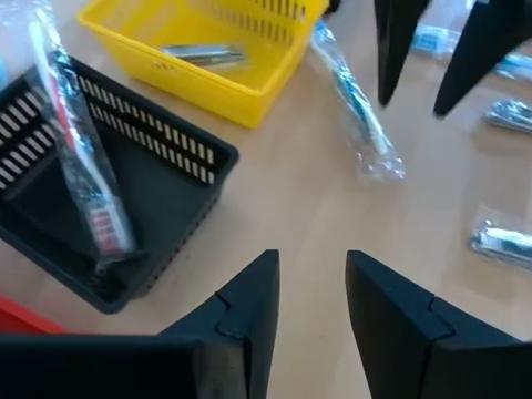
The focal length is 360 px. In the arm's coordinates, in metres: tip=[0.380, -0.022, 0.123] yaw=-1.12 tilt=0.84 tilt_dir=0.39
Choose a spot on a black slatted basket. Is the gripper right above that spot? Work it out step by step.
Black slatted basket: at (54, 211)
Spot straight below the gripper: (280, 330)
Error right in the image: about -0.158 m
Error up in the image: about 0.075 m
Image right, in the arm's axes = (cos(yaw), sin(yaw)) = (cos(-1.12), sin(-1.12)) = (0.436, -0.900)
Image up, in the arm's axes = (-sin(yaw), cos(yaw)) = (0.900, 0.436)
Move = error right * image right + error up * image up = -0.158 * (0.436, -0.900) + 0.075 * (0.900, 0.436) = (-0.001, 0.175) m
New position = tip + move = (0.380, -0.022) + (-0.001, 0.175) = (0.379, 0.153) m
Distance to move = sqrt((-0.001)^2 + 0.175^2) = 0.175 m
Lined up (within 0.02 m)? 0.175 >= 0.02, so no
